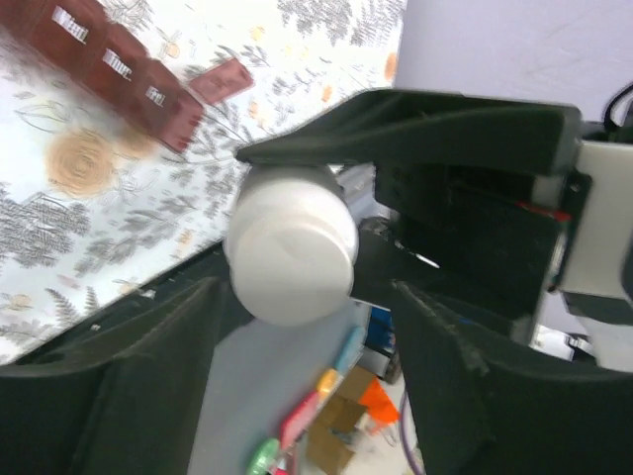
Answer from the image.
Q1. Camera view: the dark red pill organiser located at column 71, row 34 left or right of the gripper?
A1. Left

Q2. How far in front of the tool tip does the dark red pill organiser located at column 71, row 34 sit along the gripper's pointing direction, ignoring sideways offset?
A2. Approx. 0.116 m

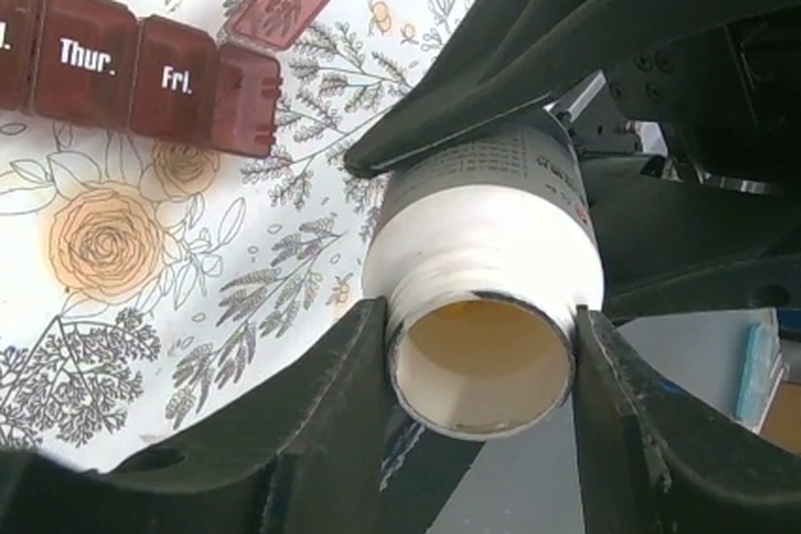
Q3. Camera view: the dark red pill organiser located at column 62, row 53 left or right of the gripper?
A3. Left

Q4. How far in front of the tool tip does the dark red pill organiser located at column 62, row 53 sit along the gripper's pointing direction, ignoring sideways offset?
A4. Approx. 0.095 m

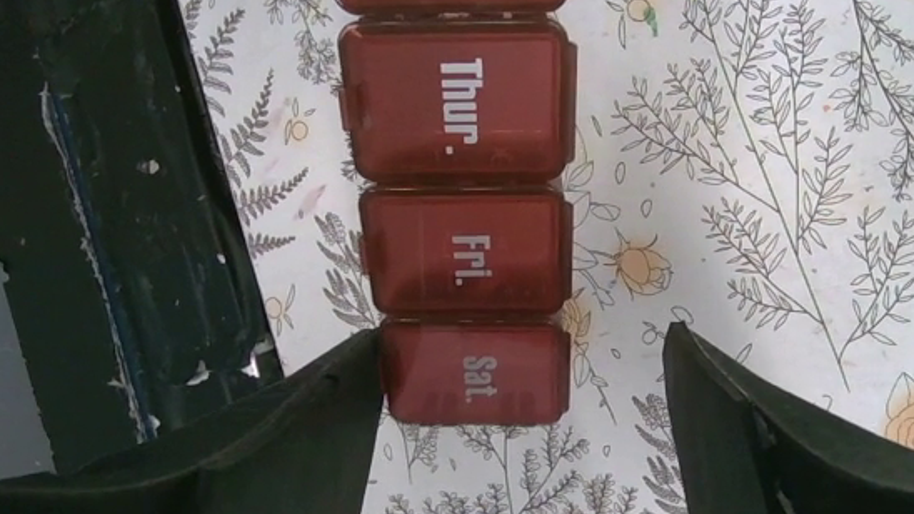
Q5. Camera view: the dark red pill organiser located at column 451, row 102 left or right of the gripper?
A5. Left

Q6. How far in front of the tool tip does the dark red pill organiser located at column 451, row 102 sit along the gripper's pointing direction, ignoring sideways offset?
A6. Approx. 0.010 m

